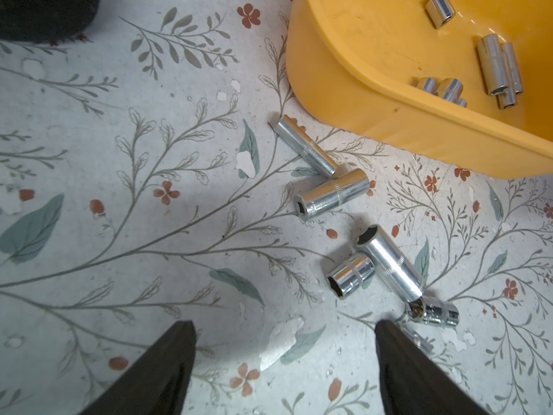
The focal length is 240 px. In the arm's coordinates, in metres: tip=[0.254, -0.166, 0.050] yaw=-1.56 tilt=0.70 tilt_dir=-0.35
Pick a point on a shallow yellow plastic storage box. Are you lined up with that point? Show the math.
Shallow yellow plastic storage box: at (365, 41)
Where the gripper would land if lowered vertically: (267, 306)
Offset right in the picture ≈ 0.071 m
Offset up in the picture ≈ 0.170 m
Picture right, in the arm's axes = (cos(yaw), sin(yaw)) = (cos(-1.56), sin(-1.56)) = (0.011, -1.000)
Picture up, in the arm's axes = (-sin(yaw), cos(yaw)) = (1.000, 0.011)
Move = offset right × picture right + offset up × picture up = 0.071 × (0.011, -1.000) + 0.170 × (1.000, 0.011) = (0.171, -0.069) m
Target = tip + move = (0.254, -0.166) + (0.171, -0.069) = (0.425, -0.235) m
Distance to move = √(0.171² + (-0.069)²) = 0.184 m
Lined up (within 0.02 m)? 0.184 ≥ 0.02, so no
